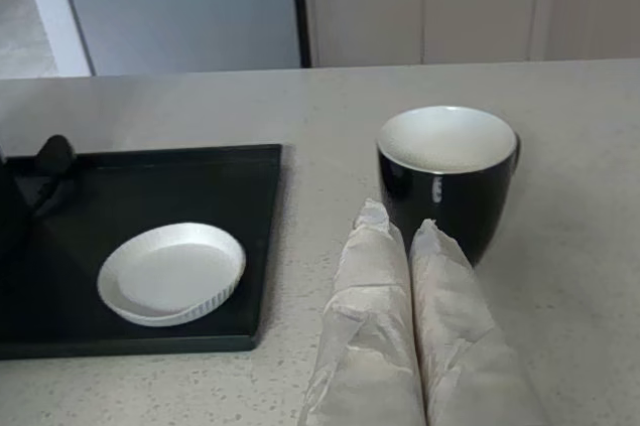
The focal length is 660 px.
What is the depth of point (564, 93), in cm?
65.6
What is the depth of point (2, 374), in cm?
40.5
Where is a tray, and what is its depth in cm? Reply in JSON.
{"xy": [27, 311], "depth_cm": 44.2}
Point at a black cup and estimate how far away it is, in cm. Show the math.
Position in the image: (449, 147)
Endpoints: (379, 162), (506, 194)
Apparent size = √((506 - 379)² + (194 - 162)²) = 131 px
Physical size ≈ 8.1 cm
Depth = focal length · physical size / apparent size = 660 · 8.1 / 131 = 40.8 cm
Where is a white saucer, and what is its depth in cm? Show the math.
Position in the image: (170, 273)
Endpoints: (104, 302), (241, 247)
Apparent size = √((241 - 104)² + (302 - 247)²) = 148 px
Physical size ≈ 10.0 cm
Depth = focal length · physical size / apparent size = 660 · 10.0 / 148 = 44.6 cm
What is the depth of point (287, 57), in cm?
186.8
